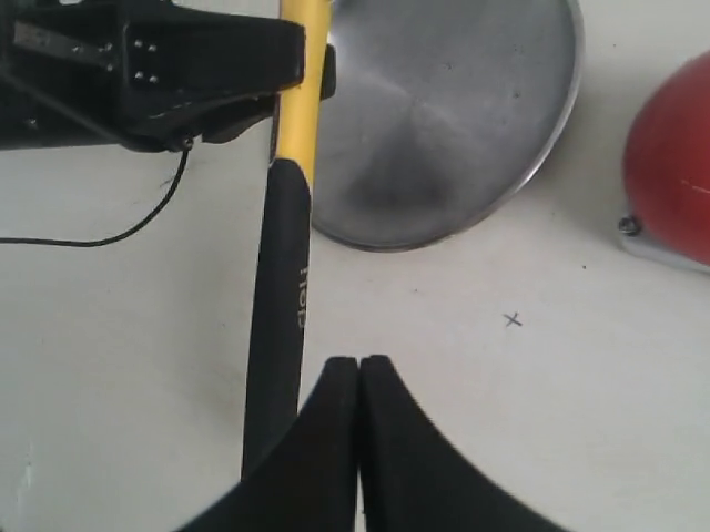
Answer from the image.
Quick check: how far is the spot at x=616, y=225 from the plate at x=466, y=100? Reply in plain English. Answer: Approximately 112 millimeters.
What is the Euclidean distance between the spot at x=208, y=369 and the button at x=671, y=166? Reply in plain English. Answer: Looks like 315 millimeters.
Hey, which is nearer the camera, the button at x=671, y=166 or the plate at x=466, y=100? Reply in plain English. Answer: The button is nearer.
Where along the depth axis is the spot at x=208, y=369, counting from the camera? Reply in plain English. Answer: Maybe 393 millimeters.
Compute the depth of the spot at x=535, y=192 in camera coordinates. Reply in plain English. Answer: Depth: 281 millimeters.
distance camera the spot at x=413, y=65
Reply in plain English. Answer: I'd say 343 millimeters.
How far from the camera would you say the spot at x=158, y=479 is? Reply in plain English. Answer: About 399 millimeters from the camera.
The spot at x=158, y=479 to the spot at x=511, y=491, how far? Reply in plain English. Answer: Estimated: 264 millimeters.
